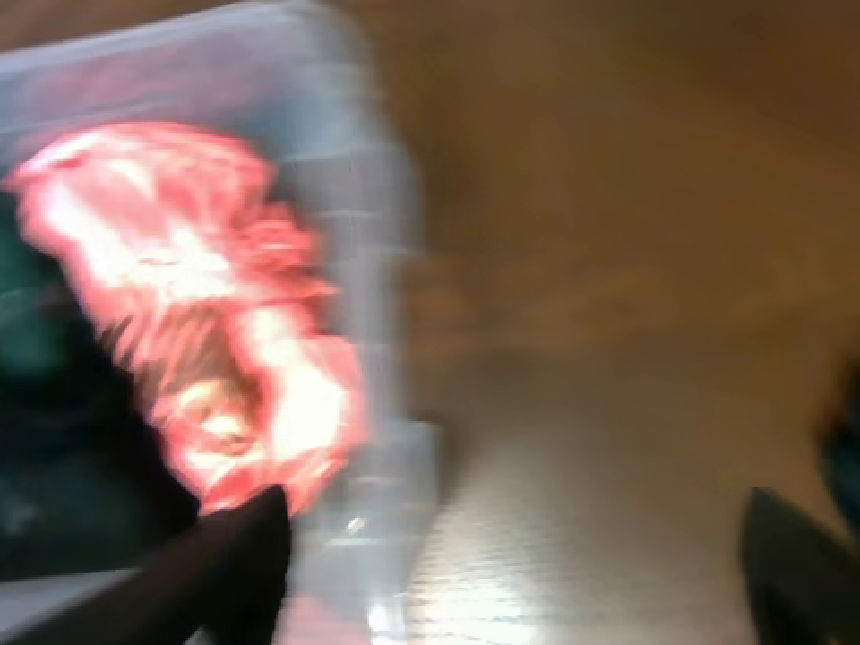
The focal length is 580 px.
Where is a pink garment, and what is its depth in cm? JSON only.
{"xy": [189, 258], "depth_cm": 31.3}
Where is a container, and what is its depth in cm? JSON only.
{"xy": [248, 70], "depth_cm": 36.6}
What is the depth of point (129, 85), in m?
0.377
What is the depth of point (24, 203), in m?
0.358
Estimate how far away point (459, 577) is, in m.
0.350
